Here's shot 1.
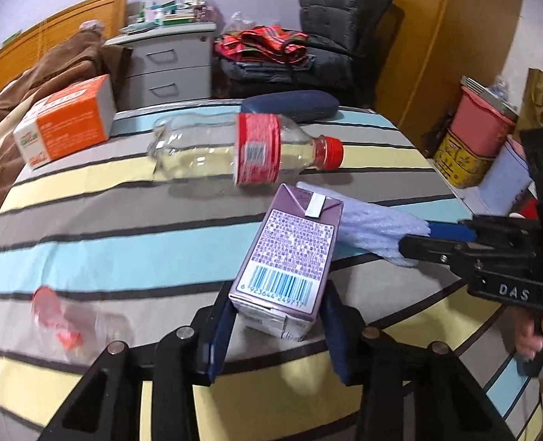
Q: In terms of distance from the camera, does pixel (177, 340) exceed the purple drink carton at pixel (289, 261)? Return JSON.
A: {"estimate": false}
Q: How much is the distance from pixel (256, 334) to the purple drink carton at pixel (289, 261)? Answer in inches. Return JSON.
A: {"estimate_in": 2.2}
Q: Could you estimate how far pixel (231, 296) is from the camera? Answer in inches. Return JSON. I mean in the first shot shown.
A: {"estimate_in": 3.7}
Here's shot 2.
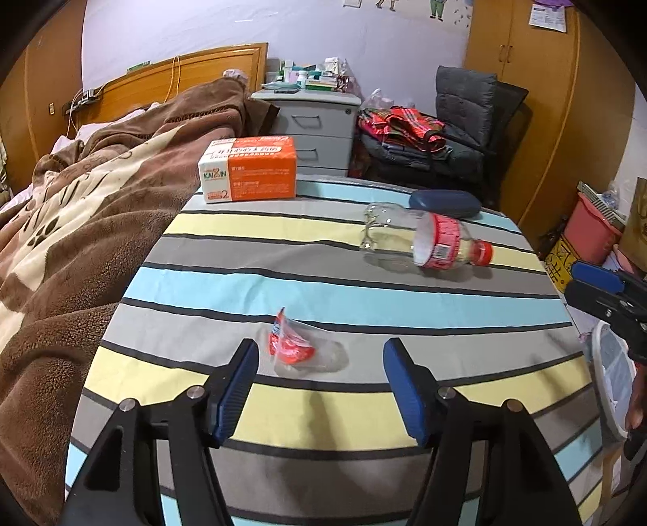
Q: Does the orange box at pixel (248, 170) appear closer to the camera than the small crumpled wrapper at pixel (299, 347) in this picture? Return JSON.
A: {"estimate": false}
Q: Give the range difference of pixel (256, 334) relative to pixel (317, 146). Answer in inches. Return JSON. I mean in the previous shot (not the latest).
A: {"estimate_in": -2.4}
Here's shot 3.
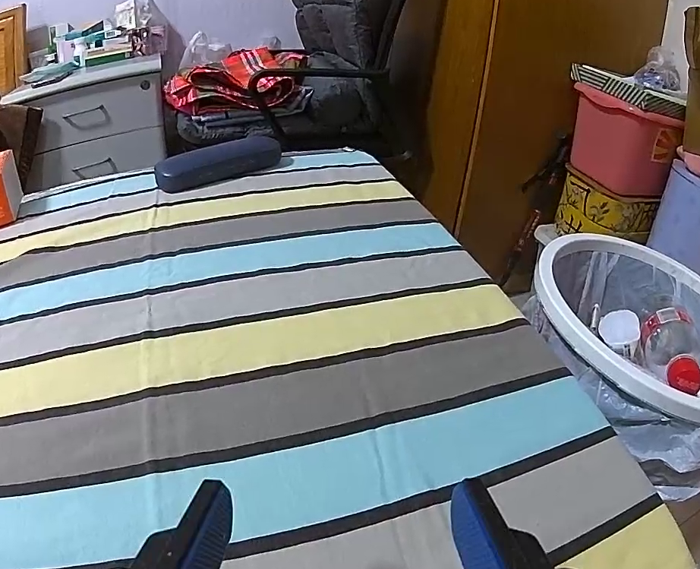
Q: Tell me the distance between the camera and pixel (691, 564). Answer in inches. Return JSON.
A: {"estimate_in": 6.4}
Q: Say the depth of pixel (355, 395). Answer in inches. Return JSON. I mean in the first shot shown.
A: {"estimate_in": 4.2}
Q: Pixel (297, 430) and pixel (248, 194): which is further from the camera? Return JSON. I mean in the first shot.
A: {"estimate": "pixel (248, 194)"}
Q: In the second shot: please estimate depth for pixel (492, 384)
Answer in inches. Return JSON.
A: {"estimate_in": 6.8}
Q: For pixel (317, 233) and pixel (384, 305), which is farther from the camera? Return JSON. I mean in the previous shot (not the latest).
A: {"estimate": "pixel (317, 233)"}
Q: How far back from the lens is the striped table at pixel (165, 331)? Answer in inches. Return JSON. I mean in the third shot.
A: {"estimate_in": 11.2}
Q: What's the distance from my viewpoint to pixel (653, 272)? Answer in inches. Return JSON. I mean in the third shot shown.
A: {"estimate_in": 16.8}
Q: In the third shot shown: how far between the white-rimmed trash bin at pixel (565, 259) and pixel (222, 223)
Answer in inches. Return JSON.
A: {"estimate_in": 12.6}
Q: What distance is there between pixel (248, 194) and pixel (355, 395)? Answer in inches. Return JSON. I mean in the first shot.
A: {"estimate_in": 6.6}
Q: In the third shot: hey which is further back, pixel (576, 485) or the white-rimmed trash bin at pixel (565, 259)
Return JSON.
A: {"estimate": "white-rimmed trash bin at pixel (565, 259)"}
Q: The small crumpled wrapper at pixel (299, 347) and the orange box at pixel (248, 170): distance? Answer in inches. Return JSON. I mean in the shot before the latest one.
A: {"estimate_in": 9.0}
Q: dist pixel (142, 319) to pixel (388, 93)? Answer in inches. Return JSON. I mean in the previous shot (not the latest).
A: {"estimate_in": 56.7}
